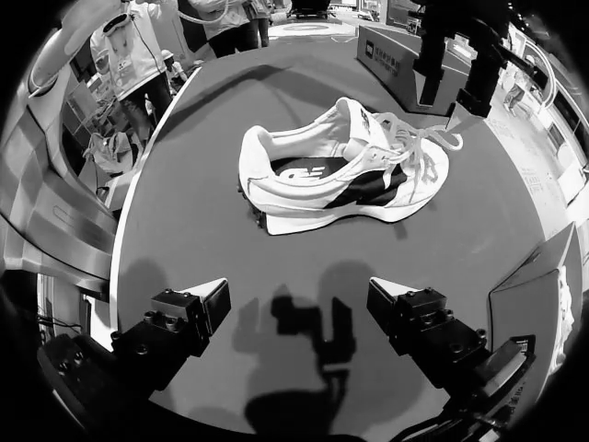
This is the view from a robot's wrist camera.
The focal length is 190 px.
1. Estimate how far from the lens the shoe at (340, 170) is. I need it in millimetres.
About 173 mm
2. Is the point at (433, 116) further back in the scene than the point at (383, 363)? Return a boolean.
True
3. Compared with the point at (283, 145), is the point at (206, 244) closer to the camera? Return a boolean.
False
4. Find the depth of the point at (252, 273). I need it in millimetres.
About 223 mm
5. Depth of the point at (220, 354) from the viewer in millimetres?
About 176 mm
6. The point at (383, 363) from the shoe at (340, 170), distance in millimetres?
About 222 mm
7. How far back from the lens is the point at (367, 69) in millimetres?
About 460 mm
